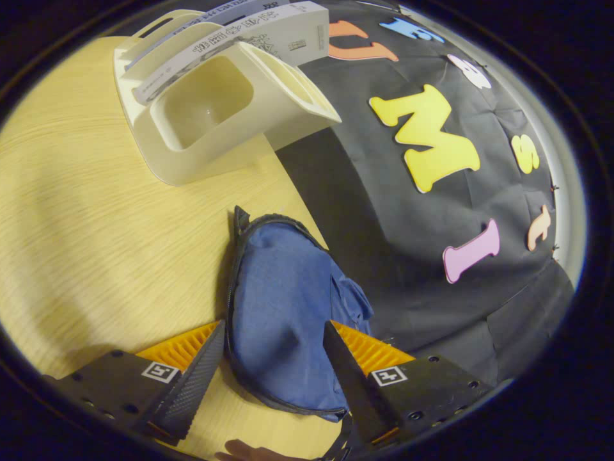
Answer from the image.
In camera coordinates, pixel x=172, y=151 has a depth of 125 mm.
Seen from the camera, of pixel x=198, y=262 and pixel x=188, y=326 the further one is pixel x=198, y=262.
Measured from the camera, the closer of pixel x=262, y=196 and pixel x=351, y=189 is pixel x=262, y=196.
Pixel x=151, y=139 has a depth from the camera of 119 mm.
